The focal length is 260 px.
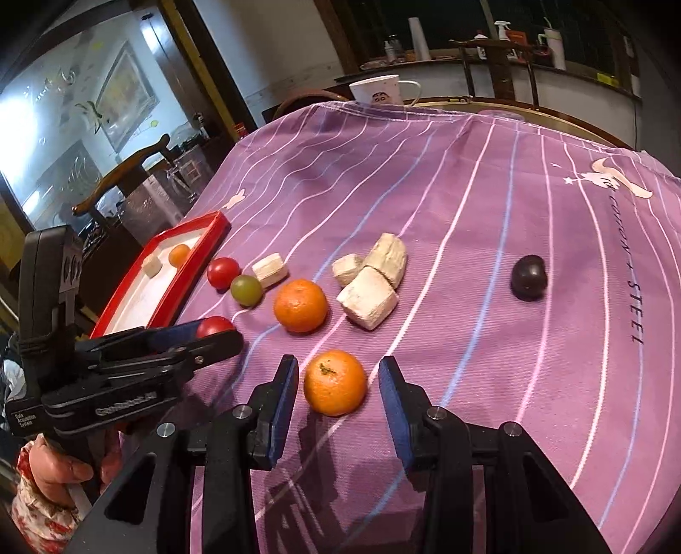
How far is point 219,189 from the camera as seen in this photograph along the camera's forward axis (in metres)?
0.468

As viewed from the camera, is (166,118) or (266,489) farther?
(166,118)

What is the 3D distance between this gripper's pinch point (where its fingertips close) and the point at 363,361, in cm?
2.6

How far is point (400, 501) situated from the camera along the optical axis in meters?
0.093

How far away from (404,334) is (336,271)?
6.5cm

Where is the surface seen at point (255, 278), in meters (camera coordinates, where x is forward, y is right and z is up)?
(0.211, -0.068, 0.013)

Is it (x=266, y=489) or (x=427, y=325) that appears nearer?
(x=266, y=489)

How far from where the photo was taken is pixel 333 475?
111 millimetres

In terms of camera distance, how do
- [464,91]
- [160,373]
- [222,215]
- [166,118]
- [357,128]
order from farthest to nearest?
[166,118] > [464,91] > [357,128] > [222,215] > [160,373]

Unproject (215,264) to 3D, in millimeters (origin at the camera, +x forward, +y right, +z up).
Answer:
(236, -119, 30)

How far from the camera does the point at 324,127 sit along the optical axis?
45.1 centimetres

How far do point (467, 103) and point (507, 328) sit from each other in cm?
73.8

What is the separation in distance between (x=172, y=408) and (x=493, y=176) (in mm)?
382

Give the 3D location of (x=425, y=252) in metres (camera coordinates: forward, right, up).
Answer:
(0.187, 0.067, 0.031)

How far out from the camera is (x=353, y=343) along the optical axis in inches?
6.33

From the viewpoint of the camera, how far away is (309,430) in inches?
5.17

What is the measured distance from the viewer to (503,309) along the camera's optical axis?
0.139 meters

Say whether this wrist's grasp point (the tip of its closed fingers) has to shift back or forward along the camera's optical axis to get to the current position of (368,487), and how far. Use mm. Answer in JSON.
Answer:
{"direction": "back", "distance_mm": 27}

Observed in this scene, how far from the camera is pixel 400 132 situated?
0.380 meters

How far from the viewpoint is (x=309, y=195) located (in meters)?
0.303

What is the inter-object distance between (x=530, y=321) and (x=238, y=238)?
0.314 m

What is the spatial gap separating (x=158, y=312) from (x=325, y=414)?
8.01 inches

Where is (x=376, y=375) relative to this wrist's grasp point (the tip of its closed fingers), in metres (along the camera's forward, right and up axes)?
(0.013, 0.022, -0.009)

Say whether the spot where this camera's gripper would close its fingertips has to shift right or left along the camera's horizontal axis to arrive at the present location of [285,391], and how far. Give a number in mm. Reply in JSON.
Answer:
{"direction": "left", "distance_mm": 20}

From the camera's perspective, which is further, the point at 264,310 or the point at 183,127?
the point at 183,127

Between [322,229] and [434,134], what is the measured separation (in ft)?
0.797

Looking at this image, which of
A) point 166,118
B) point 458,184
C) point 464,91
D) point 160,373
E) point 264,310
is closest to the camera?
point 160,373
